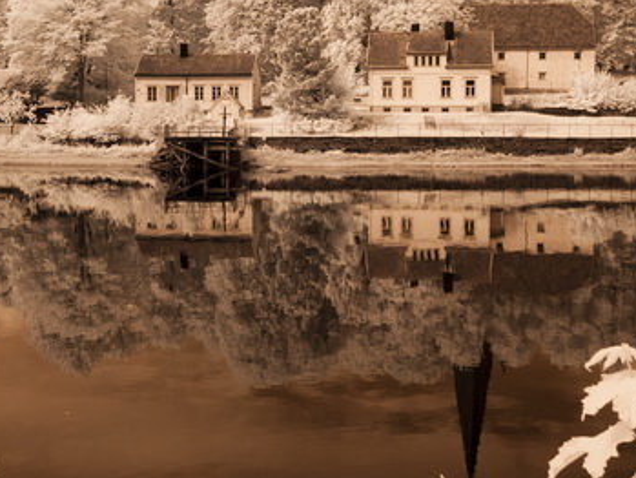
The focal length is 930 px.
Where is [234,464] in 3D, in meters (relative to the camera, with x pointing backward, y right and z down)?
(-13.55, -1.22, 3.19)

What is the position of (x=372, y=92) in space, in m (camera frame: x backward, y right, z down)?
(-60.68, 3.53, -9.62)

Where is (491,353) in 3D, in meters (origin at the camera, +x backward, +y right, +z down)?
(-19.25, 3.38, 2.22)

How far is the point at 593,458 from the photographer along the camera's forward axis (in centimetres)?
351

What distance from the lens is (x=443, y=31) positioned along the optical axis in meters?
61.1

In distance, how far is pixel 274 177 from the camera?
155 feet

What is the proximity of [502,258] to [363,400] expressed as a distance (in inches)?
511

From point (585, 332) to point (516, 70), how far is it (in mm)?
47531

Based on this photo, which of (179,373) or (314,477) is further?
(179,373)

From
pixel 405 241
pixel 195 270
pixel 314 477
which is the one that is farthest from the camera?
pixel 405 241

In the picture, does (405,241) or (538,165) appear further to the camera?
(538,165)

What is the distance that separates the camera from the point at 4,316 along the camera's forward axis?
21.1m

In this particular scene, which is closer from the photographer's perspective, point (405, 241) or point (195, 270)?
point (195, 270)

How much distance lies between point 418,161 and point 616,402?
4608cm

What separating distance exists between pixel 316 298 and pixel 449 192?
65.7ft

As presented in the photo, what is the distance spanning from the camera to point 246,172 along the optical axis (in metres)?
48.8

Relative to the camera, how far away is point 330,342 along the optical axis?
19828 millimetres

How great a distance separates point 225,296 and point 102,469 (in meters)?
10.5

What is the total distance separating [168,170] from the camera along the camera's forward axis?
48.6 meters

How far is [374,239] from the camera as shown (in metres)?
31.3

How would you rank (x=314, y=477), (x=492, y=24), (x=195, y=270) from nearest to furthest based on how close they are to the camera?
(x=314, y=477)
(x=195, y=270)
(x=492, y=24)

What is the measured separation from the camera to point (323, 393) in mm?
16700

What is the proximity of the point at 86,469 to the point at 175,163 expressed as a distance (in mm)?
36520
